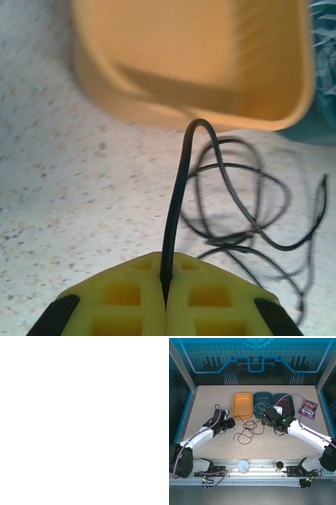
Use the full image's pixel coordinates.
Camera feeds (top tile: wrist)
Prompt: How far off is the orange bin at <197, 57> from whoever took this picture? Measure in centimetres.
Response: 22.5 centimetres.

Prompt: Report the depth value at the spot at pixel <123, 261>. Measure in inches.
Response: 7.1 inches.

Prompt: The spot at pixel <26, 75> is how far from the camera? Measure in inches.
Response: 6.4 inches.

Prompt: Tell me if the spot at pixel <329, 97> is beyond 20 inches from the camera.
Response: Nope.

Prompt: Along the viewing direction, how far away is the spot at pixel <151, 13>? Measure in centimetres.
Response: 20.8 centimetres.

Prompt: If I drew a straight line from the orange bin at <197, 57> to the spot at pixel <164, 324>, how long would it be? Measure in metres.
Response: 0.211 metres.

